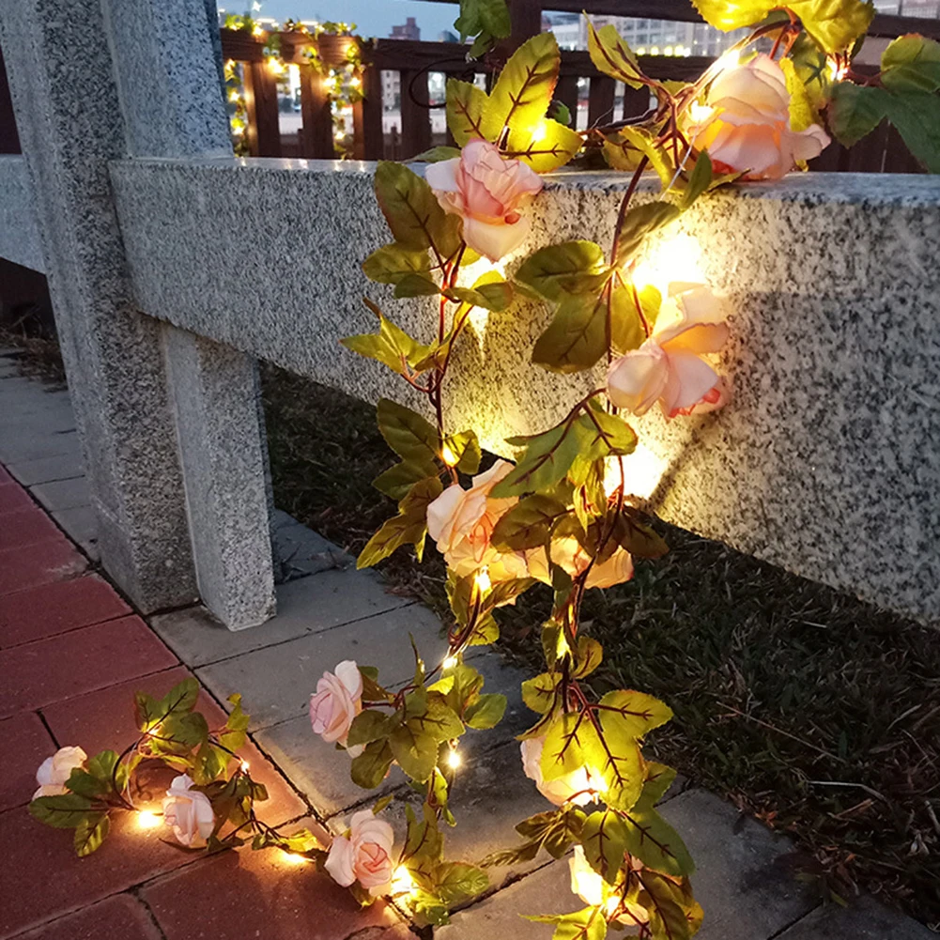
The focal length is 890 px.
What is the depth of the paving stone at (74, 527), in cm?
305.9
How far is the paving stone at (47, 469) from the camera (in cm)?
358.8
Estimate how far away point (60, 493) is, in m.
3.324
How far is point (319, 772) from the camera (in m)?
1.853
